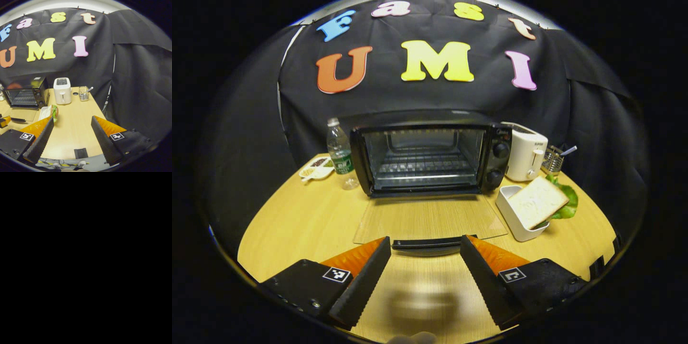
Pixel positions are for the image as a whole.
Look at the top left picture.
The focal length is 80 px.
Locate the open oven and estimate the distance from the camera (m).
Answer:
(26, 94), 0.513 m

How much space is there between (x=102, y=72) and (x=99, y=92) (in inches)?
12.47

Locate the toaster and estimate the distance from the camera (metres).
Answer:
[62,91], 0.504 metres

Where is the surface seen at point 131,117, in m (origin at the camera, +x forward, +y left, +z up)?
(0.672, -0.530, -0.380)

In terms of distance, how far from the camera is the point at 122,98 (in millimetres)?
848

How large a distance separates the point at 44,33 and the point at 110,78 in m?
1.080

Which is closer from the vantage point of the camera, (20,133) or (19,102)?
(20,133)

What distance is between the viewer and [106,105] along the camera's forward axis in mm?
1178

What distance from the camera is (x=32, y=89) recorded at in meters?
0.395

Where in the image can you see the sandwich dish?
(49,112)

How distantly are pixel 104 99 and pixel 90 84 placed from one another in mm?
386

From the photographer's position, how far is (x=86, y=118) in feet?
1.435

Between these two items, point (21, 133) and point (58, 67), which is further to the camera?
point (58, 67)

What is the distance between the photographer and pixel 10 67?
0.600 m

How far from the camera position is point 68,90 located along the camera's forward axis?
526 millimetres

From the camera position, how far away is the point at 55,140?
0.880ft

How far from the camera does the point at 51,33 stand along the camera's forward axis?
2.035 feet

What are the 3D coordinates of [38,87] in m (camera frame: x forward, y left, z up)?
(0.407, 0.287, -0.011)

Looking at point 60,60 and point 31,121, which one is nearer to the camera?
point 31,121

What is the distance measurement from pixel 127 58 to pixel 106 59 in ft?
0.915
